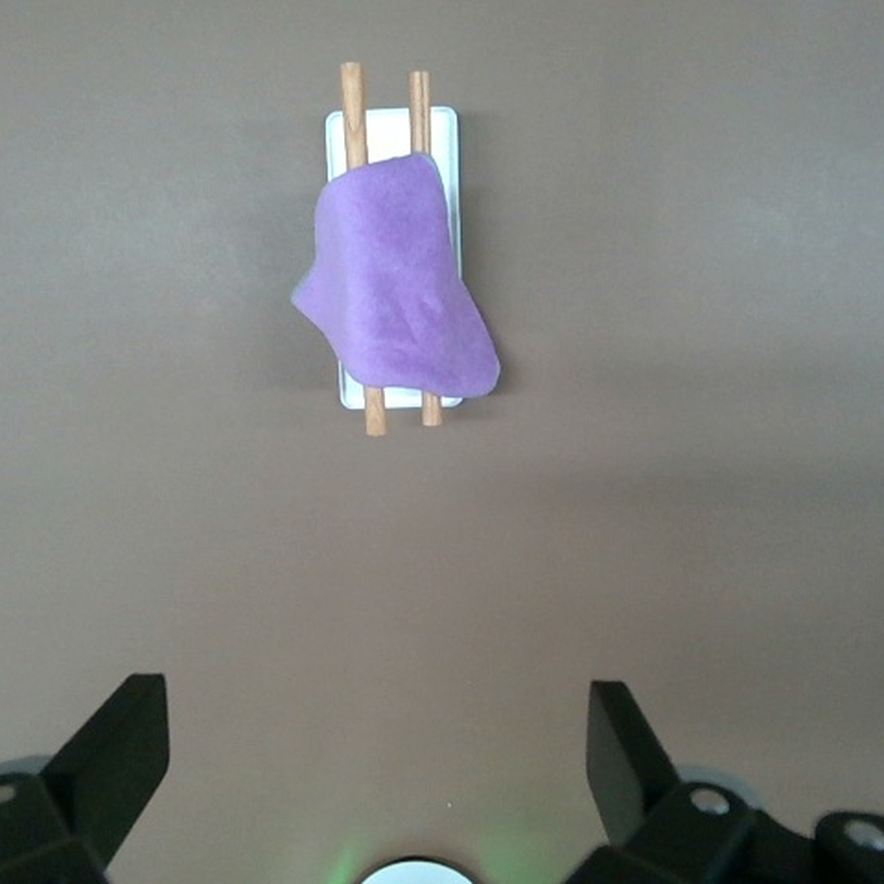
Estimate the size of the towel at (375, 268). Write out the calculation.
True size ≈ 14.5 cm
Opposite edges: (345, 173), (414, 387)
Size in the image = sqrt((414 - 345)^2 + (387 - 173)^2) = 225 px
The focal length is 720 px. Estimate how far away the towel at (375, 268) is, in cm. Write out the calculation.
Distance from the camera = focal length * true size / size in the image = 720 * 14.5 / 225 = 46.4 cm
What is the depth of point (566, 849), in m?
0.707
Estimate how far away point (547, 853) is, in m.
0.709
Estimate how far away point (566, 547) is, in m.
0.642
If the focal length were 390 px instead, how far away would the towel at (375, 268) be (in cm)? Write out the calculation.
Distance from the camera = focal length * true size / size in the image = 390 * 14.5 / 225 = 25.1 cm
